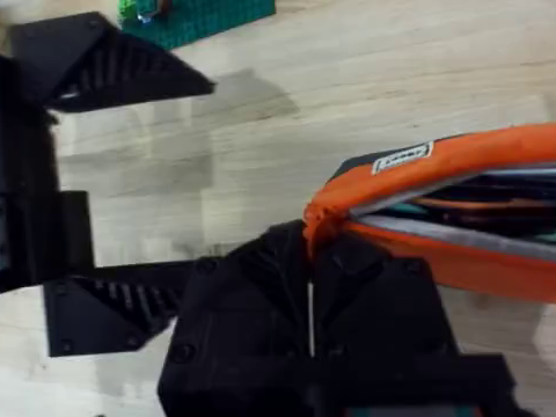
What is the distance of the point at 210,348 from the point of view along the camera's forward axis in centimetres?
12.9

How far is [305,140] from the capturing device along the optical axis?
0.326 m

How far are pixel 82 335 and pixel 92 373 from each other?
0.724 ft

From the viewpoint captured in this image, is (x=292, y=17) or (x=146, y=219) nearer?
(x=292, y=17)

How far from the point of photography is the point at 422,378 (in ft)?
0.342

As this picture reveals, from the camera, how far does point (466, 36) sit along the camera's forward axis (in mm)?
275

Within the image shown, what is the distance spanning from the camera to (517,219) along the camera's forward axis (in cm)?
21.5

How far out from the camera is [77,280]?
0.232 metres

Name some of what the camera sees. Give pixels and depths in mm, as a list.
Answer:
- bag (512,209): 212 mm

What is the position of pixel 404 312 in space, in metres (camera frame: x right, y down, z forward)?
(0.042, 0.034, 0.137)

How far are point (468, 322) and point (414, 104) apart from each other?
0.495ft

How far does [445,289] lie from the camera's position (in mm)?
276

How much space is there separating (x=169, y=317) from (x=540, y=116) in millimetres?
251

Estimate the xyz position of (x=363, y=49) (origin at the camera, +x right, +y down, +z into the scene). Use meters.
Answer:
(0.063, -0.118, 0.308)

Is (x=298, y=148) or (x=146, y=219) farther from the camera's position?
(x=146, y=219)

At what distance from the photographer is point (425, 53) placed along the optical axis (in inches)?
11.30

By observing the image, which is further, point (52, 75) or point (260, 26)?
point (260, 26)

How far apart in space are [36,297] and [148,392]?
0.554ft
